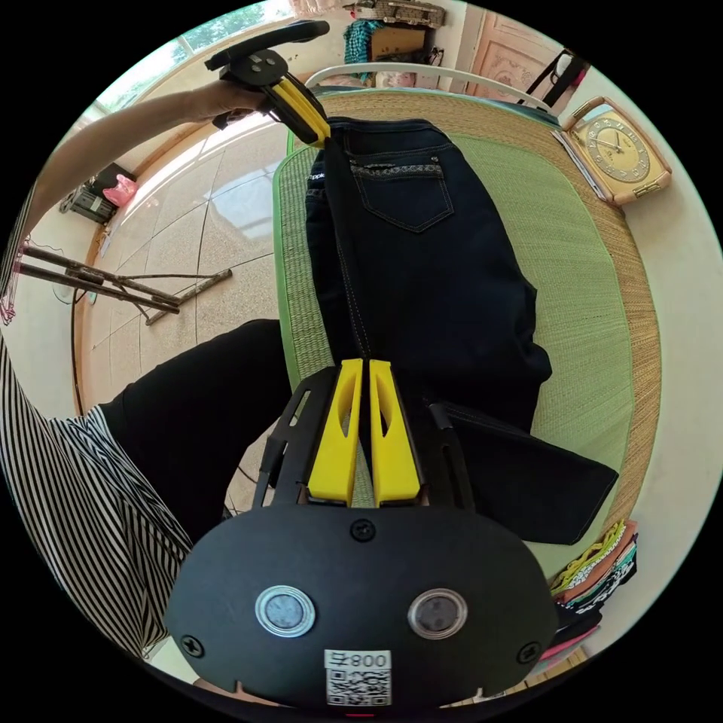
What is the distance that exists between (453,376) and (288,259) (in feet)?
0.84

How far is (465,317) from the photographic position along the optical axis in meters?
0.23

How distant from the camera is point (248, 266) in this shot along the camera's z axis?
0.81 meters

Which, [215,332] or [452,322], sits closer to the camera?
[452,322]

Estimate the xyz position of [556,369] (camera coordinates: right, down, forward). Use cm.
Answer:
(30.4, 0.3, 25.5)

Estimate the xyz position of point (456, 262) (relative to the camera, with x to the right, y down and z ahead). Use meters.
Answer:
(0.114, -0.131, 0.231)

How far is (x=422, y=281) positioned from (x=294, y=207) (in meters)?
0.22

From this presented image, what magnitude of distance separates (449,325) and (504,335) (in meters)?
0.07

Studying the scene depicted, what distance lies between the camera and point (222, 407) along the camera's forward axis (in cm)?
21.8

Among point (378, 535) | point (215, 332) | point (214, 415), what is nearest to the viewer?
point (378, 535)

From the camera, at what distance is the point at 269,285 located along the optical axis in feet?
2.65

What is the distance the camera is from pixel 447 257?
0.23 metres

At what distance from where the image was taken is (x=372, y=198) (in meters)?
0.23

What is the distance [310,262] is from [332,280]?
0.167 feet

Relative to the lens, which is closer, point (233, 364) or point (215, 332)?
point (233, 364)

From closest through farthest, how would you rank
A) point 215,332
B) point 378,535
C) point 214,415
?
point 378,535, point 214,415, point 215,332

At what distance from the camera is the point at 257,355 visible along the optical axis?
0.24 meters

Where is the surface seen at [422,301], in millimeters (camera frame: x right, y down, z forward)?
(66, -76, 234)

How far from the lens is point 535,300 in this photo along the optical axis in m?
0.26

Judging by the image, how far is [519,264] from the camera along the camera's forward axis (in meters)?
0.26

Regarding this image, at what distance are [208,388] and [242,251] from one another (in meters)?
0.91

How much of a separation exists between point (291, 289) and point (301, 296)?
0.02 m

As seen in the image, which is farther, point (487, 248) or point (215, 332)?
point (215, 332)
